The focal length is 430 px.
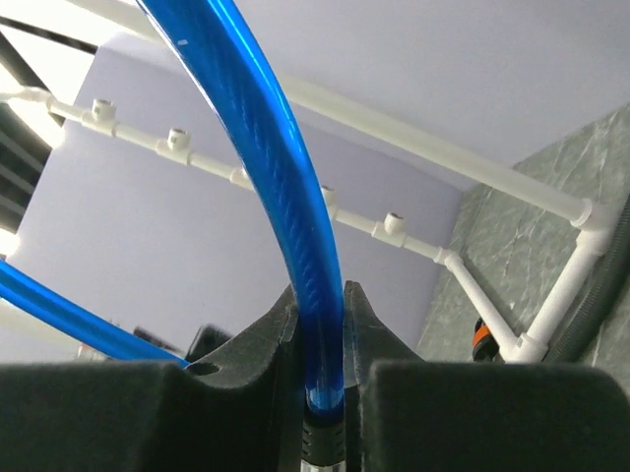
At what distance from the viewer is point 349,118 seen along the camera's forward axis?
0.433 meters

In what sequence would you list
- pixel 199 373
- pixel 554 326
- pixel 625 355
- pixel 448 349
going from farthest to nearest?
pixel 448 349
pixel 554 326
pixel 625 355
pixel 199 373

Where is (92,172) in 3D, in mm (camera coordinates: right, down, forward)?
(-461, -132, 914)

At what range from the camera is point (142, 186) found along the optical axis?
3.010 ft

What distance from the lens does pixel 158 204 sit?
0.915 meters

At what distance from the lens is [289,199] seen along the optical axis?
9.2cm

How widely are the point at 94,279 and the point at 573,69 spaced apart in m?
0.901

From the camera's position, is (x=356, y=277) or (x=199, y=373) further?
(x=356, y=277)

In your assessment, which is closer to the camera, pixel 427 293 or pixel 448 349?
pixel 448 349

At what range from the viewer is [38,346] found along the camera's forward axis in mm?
888

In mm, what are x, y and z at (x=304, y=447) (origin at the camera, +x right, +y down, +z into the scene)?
(-3, 58, 117)

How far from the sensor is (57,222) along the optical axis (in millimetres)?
896

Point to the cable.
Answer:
(283, 177)

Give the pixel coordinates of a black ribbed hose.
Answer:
(623, 236)

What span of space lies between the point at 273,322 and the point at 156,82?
3.210ft

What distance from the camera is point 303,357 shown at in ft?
0.366

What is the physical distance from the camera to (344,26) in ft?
2.006

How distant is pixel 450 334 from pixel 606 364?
0.374m

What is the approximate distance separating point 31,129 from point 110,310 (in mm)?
2382
